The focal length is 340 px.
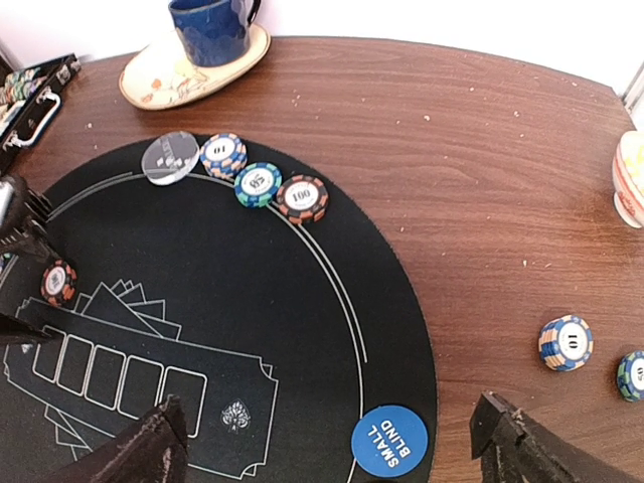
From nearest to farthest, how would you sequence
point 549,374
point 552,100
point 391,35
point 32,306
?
point 549,374 → point 32,306 → point 552,100 → point 391,35

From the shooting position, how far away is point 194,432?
195 mm

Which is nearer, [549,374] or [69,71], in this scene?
[549,374]

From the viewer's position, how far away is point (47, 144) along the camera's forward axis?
1.139 ft

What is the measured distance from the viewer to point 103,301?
0.787ft

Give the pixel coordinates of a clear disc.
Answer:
(169, 158)

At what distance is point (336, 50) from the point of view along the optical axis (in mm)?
389

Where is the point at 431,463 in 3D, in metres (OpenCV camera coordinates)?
(0.067, 0.145, 0.180)

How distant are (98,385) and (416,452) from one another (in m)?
0.236

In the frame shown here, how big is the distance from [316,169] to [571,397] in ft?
0.931

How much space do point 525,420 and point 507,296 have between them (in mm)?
186

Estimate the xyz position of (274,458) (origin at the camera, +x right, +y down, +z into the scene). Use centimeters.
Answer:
(-3.4, 14.1, 18.7)

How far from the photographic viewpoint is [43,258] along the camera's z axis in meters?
0.247

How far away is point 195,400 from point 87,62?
59.2 centimetres

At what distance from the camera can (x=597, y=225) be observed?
0.850 ft

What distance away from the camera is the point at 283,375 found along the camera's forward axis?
0.213 meters

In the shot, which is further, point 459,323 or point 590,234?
point 590,234

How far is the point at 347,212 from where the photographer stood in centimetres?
27.0
